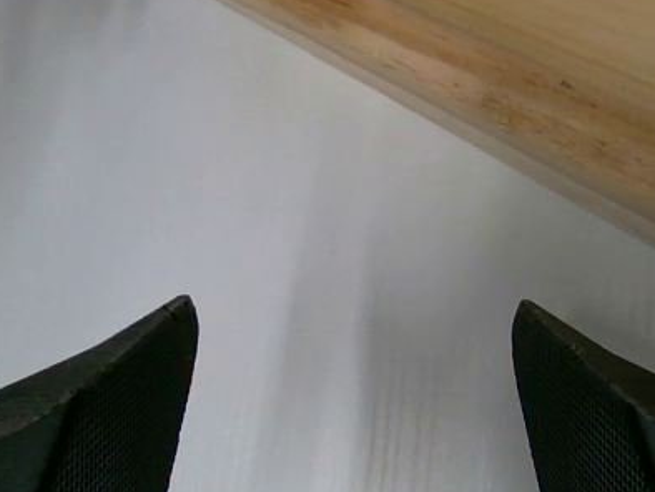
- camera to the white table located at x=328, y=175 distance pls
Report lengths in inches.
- Roughly 8.8 inches.
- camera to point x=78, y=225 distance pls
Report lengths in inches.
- Roughly 11.5 inches.
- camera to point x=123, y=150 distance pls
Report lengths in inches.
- Roughly 11.3 inches.
